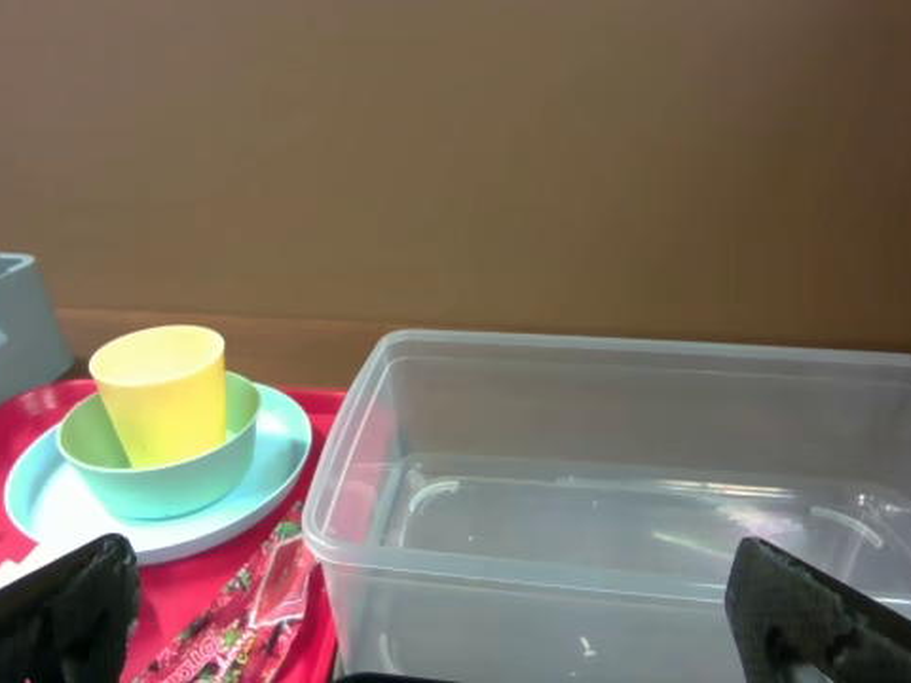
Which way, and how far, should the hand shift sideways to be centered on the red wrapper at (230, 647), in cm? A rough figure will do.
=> Left 9 cm.
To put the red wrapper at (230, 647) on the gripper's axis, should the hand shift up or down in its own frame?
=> Down.
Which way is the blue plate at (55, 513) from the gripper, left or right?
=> Left.
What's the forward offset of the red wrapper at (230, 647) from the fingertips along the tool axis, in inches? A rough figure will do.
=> Roughly 5 in.
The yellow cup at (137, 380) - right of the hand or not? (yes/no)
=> No.
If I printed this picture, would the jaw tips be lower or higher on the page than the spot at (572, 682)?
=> Higher.
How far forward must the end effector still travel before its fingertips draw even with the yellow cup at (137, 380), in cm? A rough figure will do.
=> Roughly 24 cm.
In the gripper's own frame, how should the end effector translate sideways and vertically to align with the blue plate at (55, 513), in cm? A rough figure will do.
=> Left 22 cm, down 17 cm.
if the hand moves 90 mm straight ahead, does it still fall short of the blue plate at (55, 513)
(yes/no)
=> Yes.
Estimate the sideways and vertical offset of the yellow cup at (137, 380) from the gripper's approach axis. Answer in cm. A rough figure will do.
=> Left 17 cm, down 10 cm.
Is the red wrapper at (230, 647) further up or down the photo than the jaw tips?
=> Down.
